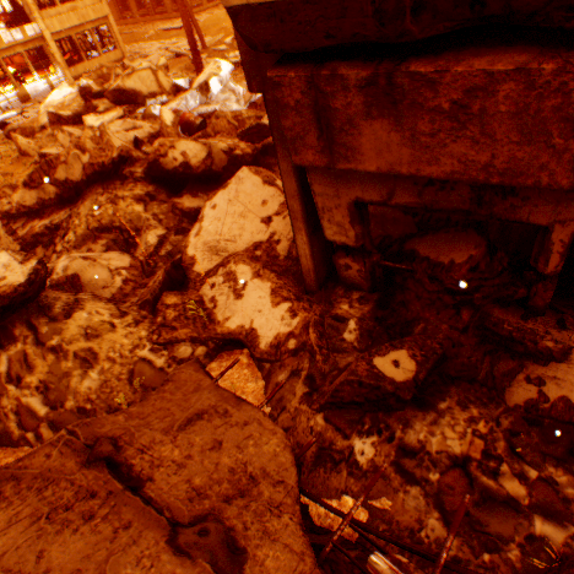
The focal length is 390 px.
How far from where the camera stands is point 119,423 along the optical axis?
2.75 metres

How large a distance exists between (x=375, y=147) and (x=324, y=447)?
90.4 inches

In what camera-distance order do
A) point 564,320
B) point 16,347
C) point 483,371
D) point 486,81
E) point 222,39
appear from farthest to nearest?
1. point 222,39
2. point 16,347
3. point 483,371
4. point 564,320
5. point 486,81

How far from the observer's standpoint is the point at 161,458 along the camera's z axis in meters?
2.48

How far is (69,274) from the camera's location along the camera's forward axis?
17.7ft

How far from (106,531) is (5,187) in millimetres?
8069

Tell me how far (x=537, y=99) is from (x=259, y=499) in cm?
252

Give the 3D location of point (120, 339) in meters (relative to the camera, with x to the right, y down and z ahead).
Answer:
(-1.80, 0.58, 4.34)

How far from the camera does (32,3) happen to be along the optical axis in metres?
23.8

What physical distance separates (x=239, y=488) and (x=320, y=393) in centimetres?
129

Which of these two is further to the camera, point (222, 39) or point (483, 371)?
point (222, 39)

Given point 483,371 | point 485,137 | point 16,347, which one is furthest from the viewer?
point 16,347

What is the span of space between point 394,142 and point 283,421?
2463mm

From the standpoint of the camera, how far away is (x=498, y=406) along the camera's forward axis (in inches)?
123

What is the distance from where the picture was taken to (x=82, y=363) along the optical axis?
13.6ft

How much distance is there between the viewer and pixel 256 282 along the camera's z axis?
4.52m

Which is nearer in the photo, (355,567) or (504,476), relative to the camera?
(355,567)

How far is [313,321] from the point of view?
3.84 m

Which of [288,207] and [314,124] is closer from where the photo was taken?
[314,124]

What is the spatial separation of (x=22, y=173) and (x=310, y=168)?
1148 centimetres

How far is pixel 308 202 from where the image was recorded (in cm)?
357

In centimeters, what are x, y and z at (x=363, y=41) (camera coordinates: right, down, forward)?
(41, -130, 213)

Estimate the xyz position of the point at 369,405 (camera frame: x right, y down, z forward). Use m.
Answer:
(0.68, 0.97, 3.13)
